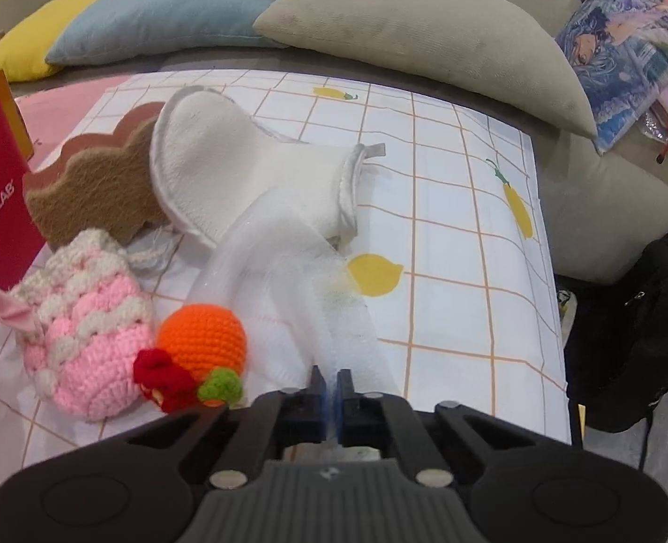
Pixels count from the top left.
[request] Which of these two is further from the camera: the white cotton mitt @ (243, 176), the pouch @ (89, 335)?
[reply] The white cotton mitt.
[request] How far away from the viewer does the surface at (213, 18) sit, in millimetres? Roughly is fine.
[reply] About 359 mm.
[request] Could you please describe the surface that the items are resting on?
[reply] The items are resting on a surface covered with a white cloth that has an orange-brown grid and yellow fruit prints.
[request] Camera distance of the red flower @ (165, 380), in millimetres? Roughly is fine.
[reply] About 121 mm.
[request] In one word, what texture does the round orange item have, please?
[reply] Crocheted
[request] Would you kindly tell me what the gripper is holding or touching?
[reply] A sheer white piece of fabric
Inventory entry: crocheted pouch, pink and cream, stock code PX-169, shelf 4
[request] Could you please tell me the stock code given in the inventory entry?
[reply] The stock code given in the entry is PX-169.
